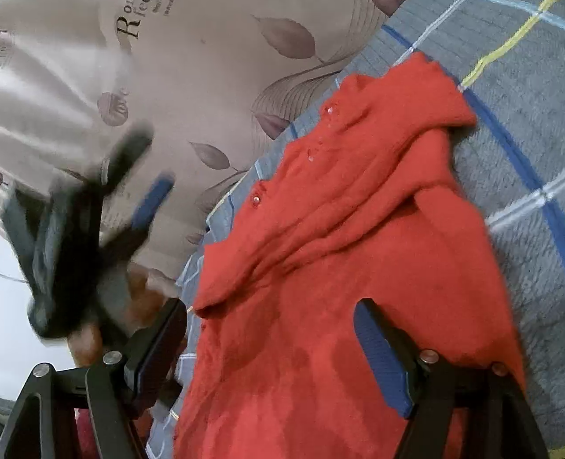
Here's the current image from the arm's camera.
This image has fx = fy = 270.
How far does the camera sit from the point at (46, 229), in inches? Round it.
Around 5 in.
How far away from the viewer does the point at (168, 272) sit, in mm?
Around 862 mm.
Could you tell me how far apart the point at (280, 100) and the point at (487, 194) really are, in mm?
Around 352 mm.
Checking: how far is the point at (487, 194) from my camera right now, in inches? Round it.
Around 4 in.
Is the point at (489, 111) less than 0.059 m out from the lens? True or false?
False.
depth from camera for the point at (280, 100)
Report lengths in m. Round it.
Around 0.39 m.
